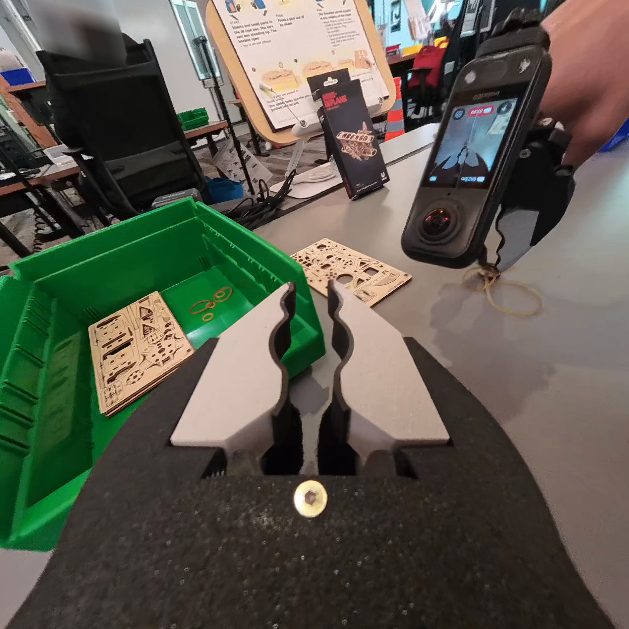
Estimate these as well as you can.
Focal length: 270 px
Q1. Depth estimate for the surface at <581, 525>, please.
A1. The surface at <581, 525> lies at roughly 5.5in from the camera.

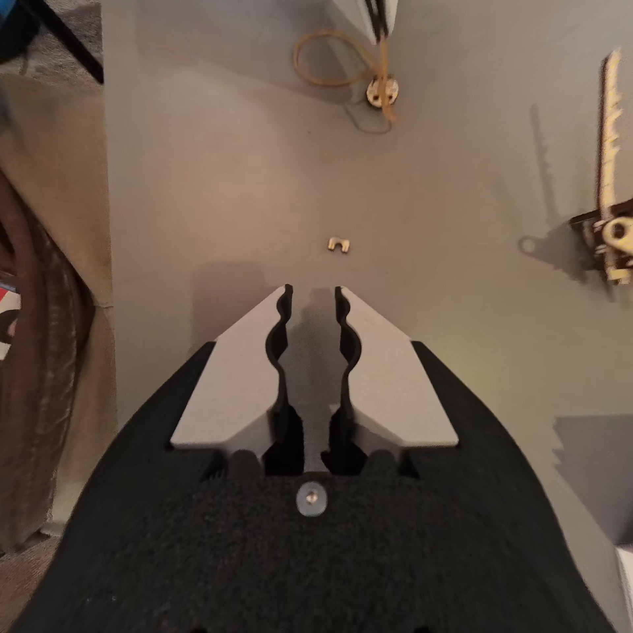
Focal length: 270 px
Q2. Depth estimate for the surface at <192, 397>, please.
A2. The surface at <192, 397> lies at roughly 2.9in from the camera.

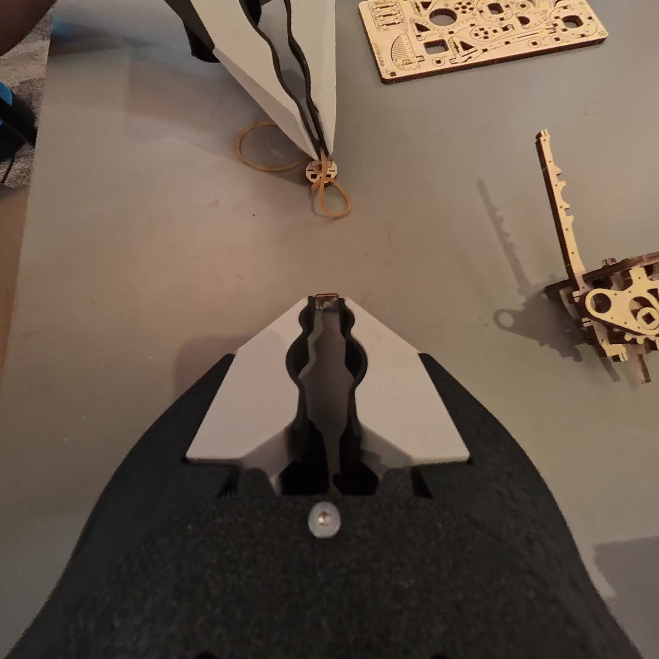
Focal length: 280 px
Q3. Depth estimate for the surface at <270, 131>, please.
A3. The surface at <270, 131> lies at roughly 7.8in from the camera.

